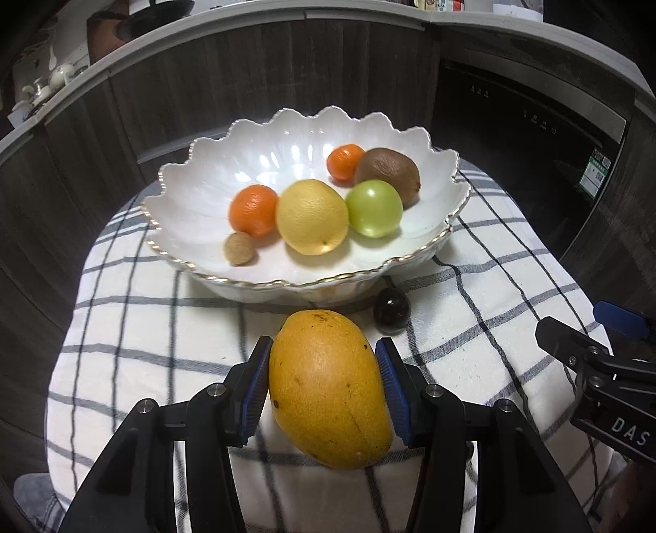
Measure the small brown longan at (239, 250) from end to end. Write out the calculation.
Physical size ~ 2.5 cm
Edges: (235, 232), (242, 264)
Size in the image = sqrt((242 - 235)**2 + (264 - 232)**2) = 33 px
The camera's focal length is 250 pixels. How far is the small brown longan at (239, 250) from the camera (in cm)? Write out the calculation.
Distance from the camera = focal length * physical size / size in the image = 250 * 2.5 / 33 = 18.9 cm
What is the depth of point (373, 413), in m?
0.083
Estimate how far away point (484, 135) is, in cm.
46.6
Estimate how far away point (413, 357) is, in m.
0.154
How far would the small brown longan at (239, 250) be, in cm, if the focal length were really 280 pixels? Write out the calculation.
Distance from the camera = focal length * physical size / size in the image = 280 * 2.5 / 33 = 21.2 cm
